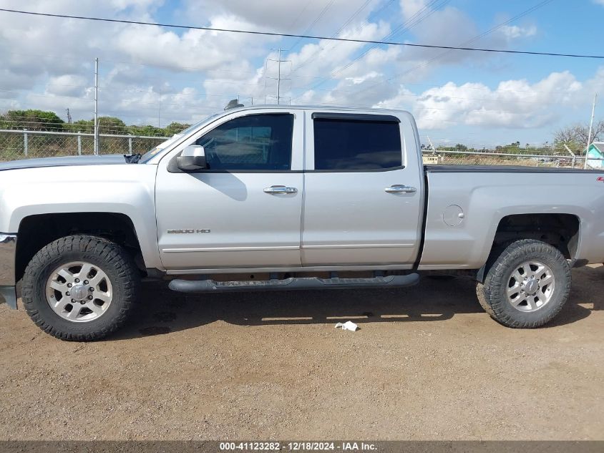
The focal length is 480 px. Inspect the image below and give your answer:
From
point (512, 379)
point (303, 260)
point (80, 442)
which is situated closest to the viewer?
point (80, 442)

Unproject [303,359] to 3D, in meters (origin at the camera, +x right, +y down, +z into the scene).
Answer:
(0.01, 1.06, 3.83)

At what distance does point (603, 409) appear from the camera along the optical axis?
3.24 metres

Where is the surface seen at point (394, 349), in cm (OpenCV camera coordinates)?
(78, 104, 406)

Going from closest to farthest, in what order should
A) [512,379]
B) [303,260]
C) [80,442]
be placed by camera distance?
[80,442], [512,379], [303,260]

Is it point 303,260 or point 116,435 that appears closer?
point 116,435

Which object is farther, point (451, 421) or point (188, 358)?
point (188, 358)

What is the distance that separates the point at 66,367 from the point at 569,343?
13.9 feet

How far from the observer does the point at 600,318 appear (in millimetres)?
4991

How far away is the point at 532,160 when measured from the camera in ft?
57.3

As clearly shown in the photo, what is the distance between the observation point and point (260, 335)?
169 inches

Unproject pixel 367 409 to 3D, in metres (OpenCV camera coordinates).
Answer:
(0.43, 1.20, 3.14)

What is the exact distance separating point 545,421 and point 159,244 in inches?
122

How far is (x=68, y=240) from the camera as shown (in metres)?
3.92

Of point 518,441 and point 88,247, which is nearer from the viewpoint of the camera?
point 518,441

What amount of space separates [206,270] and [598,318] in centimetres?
402

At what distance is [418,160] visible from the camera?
14.2 feet

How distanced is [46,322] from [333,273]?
2.47 metres

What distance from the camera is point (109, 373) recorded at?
11.6ft

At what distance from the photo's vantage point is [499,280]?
176 inches

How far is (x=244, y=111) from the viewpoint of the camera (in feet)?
13.7

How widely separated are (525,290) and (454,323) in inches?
28.7

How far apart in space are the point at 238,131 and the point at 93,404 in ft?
7.81
